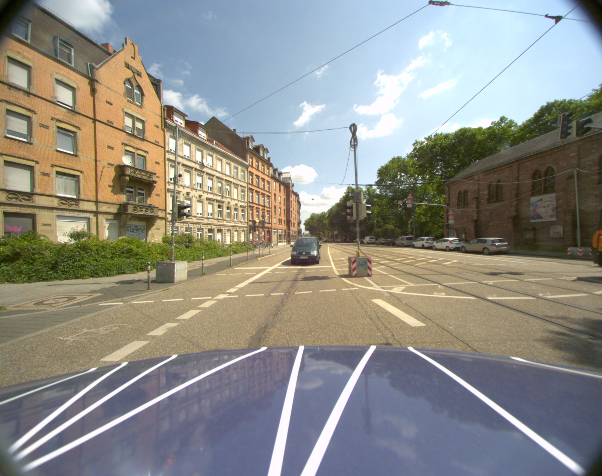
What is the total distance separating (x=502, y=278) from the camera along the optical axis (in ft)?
26.0

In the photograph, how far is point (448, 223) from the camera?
26.4 meters

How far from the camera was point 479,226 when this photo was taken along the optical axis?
2734 centimetres

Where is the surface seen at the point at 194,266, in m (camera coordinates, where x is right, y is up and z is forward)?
(-6.74, -1.61, 13.17)

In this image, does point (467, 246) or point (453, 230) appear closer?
point (467, 246)

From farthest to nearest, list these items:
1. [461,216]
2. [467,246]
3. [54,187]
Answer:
1. [461,216]
2. [467,246]
3. [54,187]

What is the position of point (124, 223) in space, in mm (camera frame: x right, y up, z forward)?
(-16078, 1498, 19117)

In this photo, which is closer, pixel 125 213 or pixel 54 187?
pixel 54 187

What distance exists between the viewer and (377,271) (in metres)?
9.99

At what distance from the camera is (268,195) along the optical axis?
44.3m

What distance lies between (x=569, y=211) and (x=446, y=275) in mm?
20128

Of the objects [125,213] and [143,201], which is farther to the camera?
[143,201]

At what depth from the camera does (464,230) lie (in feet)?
97.4

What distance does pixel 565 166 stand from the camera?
19.1 metres

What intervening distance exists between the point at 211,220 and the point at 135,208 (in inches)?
409

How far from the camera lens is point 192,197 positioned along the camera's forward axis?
26516mm

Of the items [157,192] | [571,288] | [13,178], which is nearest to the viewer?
[571,288]

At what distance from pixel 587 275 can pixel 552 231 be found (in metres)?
17.3

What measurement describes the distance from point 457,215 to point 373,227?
40337 mm

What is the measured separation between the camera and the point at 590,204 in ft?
57.9

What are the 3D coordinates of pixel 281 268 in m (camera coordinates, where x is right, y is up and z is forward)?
(-1.22, -1.62, 12.19)

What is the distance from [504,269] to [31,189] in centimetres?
2899

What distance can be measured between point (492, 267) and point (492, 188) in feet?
72.8
